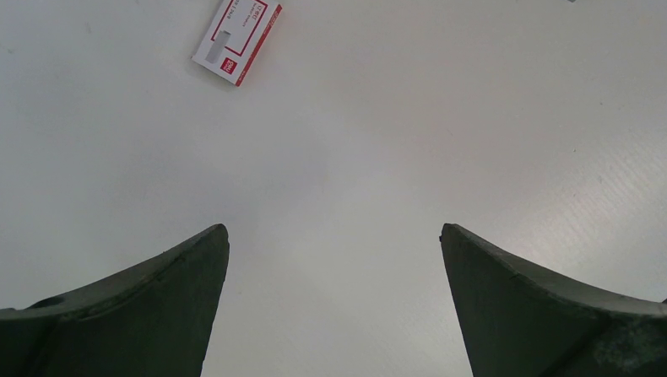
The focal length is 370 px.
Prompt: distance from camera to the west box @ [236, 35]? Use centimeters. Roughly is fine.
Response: 27 cm.

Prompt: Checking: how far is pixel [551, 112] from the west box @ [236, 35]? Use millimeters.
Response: 237 mm.

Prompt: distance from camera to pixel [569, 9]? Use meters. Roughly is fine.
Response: 0.25 m.

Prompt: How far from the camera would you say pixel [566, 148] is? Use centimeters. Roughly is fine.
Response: 26 cm.

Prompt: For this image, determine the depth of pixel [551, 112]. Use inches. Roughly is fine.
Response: 10 in.

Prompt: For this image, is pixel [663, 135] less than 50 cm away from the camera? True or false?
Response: True.

